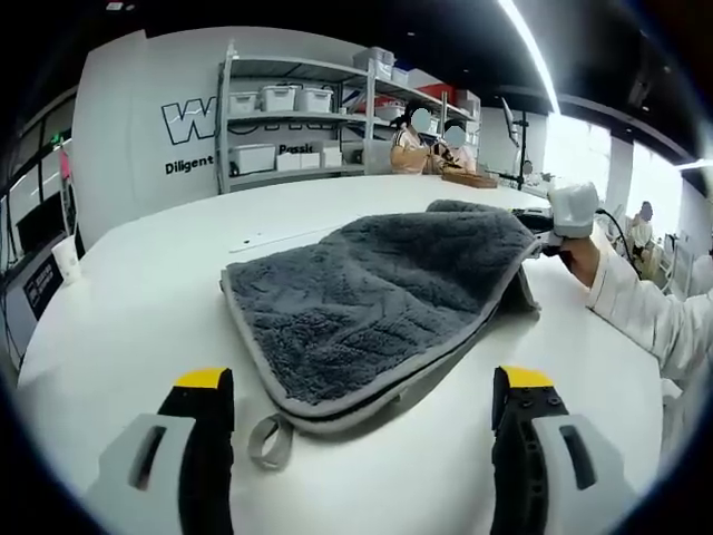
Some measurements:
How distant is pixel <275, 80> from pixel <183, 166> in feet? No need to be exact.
4 feet.
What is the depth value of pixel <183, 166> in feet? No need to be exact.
6 feet.
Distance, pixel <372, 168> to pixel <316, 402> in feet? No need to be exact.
6 feet.
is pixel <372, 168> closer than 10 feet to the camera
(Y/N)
Y.
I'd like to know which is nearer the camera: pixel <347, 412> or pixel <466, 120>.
Pixel <347, 412>.
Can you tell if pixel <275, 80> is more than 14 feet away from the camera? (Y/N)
N.
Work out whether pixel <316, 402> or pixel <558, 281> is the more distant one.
Pixel <558, 281>.
